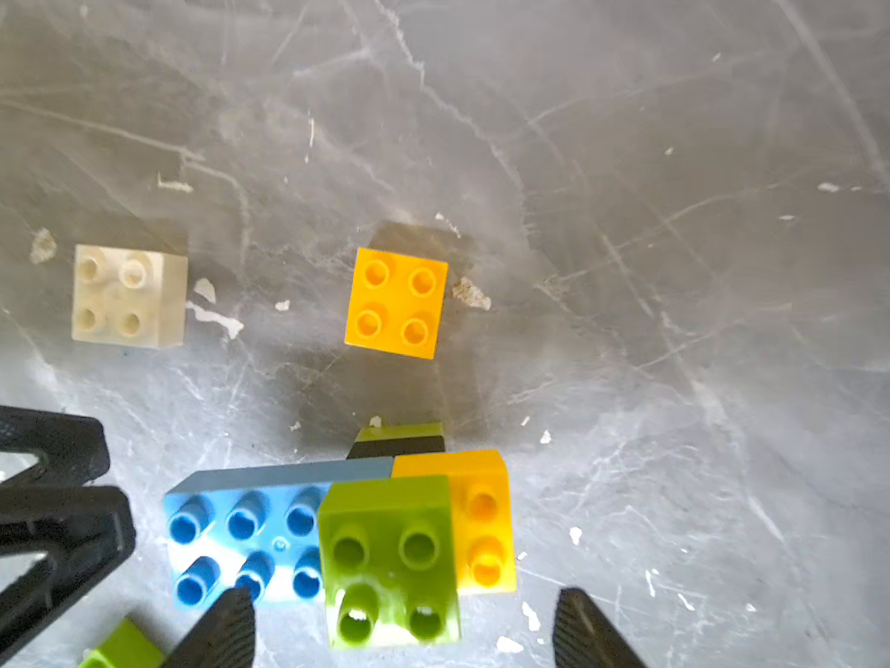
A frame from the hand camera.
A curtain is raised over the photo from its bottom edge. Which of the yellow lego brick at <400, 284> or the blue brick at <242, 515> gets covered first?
The blue brick.
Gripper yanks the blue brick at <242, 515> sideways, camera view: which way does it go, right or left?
Right.
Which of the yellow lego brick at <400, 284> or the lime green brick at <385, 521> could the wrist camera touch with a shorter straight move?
The lime green brick.
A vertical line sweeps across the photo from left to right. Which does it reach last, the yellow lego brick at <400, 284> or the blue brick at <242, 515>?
The yellow lego brick.
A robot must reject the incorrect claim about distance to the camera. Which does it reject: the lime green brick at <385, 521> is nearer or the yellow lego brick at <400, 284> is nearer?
The yellow lego brick is nearer.
